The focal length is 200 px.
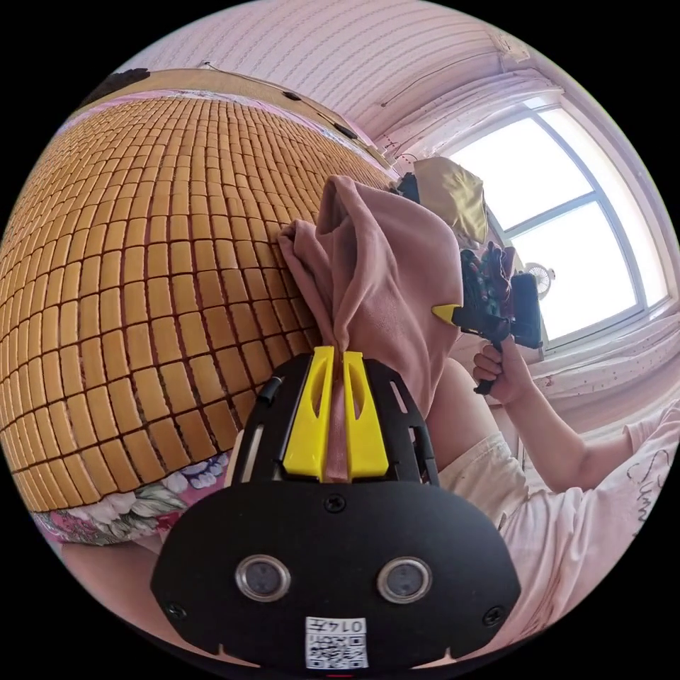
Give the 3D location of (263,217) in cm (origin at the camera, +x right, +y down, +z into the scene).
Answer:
(-12.1, -19.6, 25.1)

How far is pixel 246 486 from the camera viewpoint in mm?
48

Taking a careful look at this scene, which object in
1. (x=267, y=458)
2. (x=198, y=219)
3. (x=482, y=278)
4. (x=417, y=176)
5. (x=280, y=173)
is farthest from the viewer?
(x=482, y=278)

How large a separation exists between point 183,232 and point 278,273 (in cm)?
13.1

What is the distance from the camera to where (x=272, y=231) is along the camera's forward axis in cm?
25.4

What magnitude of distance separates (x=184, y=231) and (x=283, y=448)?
25.6cm

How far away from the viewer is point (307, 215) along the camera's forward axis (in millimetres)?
318

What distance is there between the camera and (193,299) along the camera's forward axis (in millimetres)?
164

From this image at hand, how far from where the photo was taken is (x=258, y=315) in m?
0.208

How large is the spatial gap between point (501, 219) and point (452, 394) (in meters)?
2.147

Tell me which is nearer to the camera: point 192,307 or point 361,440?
point 361,440

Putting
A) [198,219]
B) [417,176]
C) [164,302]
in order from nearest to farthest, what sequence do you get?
[164,302] < [198,219] < [417,176]

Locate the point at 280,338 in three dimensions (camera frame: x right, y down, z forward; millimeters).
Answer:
(-71, -10, 219)

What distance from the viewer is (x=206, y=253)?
0.181 m

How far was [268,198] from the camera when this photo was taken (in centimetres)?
27.4

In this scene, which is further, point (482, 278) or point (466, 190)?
point (482, 278)

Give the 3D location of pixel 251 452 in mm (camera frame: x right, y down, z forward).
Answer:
(-33, 38, 63)

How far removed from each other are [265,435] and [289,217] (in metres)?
0.334

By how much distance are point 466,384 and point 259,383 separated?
0.455 metres

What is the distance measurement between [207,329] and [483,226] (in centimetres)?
91.5

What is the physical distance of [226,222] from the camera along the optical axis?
0.675ft

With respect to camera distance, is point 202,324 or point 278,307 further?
point 278,307

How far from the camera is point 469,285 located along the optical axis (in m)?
0.742
